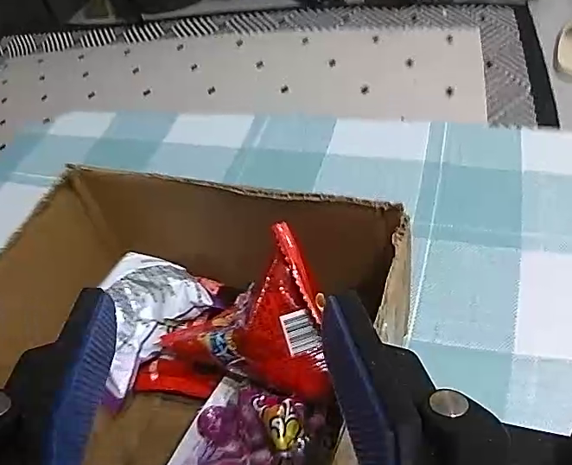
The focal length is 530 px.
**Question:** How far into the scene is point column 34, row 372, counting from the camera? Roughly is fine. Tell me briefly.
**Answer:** Seen from the camera, point column 34, row 372 lies at a depth of 9 cm.

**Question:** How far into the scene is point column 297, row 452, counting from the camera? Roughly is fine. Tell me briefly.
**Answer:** Seen from the camera, point column 297, row 452 lies at a depth of 21 cm.

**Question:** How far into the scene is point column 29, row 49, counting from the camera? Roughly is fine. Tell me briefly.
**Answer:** Seen from the camera, point column 29, row 49 lies at a depth of 181 cm.

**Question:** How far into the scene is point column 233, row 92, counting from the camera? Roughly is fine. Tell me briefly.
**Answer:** Seen from the camera, point column 233, row 92 lies at a depth of 129 cm.

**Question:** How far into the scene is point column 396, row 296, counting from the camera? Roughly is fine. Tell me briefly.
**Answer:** Seen from the camera, point column 396, row 296 lies at a depth of 21 cm.

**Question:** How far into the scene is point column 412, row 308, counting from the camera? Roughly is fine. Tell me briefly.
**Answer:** Seen from the camera, point column 412, row 308 lies at a depth of 30 cm.

